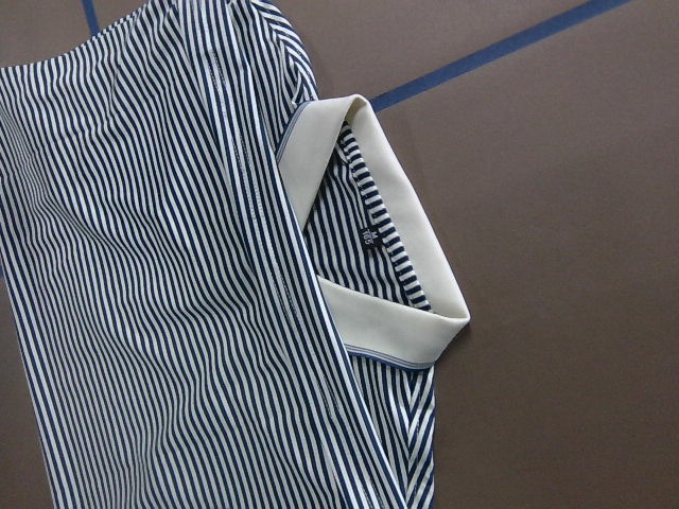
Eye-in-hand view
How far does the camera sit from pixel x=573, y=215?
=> 28.6cm.
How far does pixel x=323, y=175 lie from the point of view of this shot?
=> 32.7cm.
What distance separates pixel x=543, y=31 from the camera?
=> 29.6cm.
